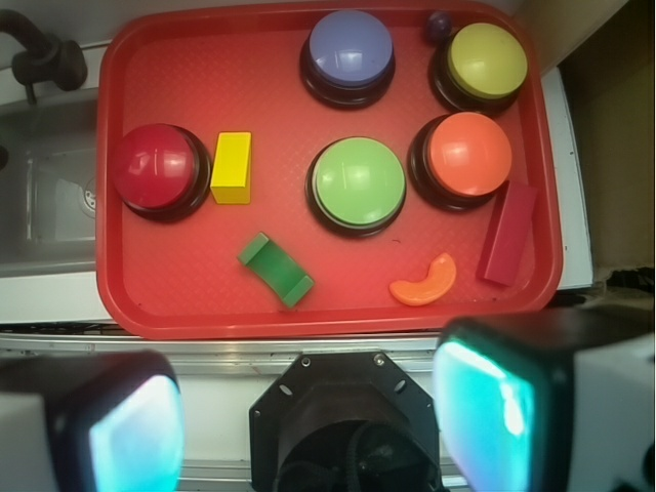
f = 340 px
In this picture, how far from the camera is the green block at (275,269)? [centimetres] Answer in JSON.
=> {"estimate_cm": 27.3}
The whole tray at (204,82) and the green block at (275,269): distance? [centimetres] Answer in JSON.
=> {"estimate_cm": 18.5}
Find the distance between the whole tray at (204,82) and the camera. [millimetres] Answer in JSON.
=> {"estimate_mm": 303}
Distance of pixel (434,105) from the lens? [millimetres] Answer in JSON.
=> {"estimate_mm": 305}
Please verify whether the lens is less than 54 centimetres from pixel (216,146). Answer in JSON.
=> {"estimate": true}
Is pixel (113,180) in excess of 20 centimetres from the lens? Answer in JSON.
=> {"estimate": true}
